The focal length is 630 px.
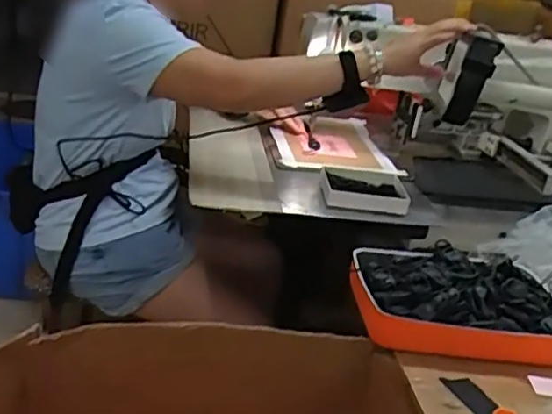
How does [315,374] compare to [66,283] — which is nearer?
[315,374]

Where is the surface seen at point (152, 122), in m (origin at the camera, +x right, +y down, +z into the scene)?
(-0.218, -0.149, 1.091)

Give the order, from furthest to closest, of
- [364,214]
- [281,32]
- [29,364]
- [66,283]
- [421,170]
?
[281,32] → [421,170] → [66,283] → [364,214] → [29,364]

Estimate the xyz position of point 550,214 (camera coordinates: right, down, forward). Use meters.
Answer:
(0.443, 0.012, 1.034)

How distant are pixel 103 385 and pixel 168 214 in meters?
0.50

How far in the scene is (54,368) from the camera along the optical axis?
713mm

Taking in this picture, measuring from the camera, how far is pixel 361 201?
990 millimetres

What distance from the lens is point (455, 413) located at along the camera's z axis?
67.5 cm

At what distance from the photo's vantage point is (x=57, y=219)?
111.6 cm

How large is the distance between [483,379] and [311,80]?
1.640ft

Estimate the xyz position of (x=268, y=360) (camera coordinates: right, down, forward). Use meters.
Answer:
(-0.009, 0.189, 0.768)

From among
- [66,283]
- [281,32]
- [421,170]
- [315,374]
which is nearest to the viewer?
[315,374]

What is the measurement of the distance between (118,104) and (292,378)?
0.56 m

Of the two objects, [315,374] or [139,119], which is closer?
[315,374]

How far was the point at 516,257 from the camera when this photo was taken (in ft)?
3.02

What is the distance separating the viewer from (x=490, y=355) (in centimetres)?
75.6

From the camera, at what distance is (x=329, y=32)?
1199mm

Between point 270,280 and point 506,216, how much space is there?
493mm

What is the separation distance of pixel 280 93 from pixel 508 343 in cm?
49.3

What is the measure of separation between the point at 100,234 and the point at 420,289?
0.60 meters

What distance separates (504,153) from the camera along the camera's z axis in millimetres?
1282

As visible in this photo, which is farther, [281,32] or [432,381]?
[281,32]

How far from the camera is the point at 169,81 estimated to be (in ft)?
3.22
